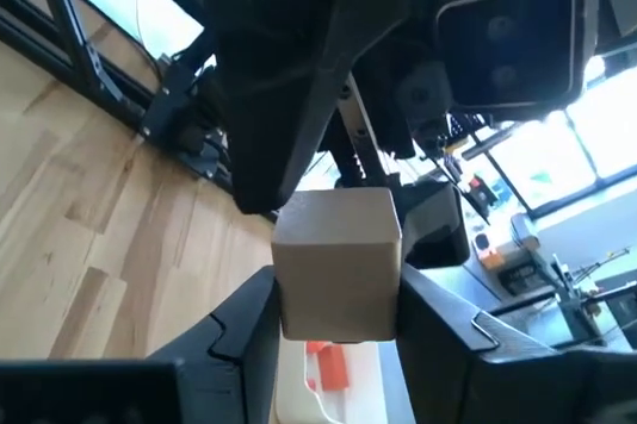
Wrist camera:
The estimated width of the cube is 3.0 cm.
